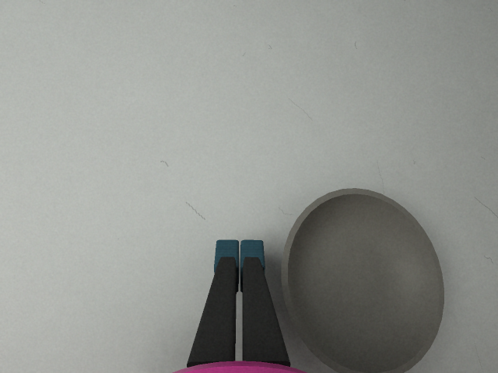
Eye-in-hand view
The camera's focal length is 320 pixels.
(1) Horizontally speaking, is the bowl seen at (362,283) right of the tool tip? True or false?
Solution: true
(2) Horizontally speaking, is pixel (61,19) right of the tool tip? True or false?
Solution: false
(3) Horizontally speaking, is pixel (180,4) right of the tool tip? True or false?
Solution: false
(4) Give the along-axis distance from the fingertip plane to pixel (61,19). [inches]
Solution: About 3.4in, forward only.
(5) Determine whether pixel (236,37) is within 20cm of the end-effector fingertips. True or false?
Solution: true
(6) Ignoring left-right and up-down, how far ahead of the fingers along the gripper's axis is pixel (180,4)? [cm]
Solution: Something like 11.6cm.
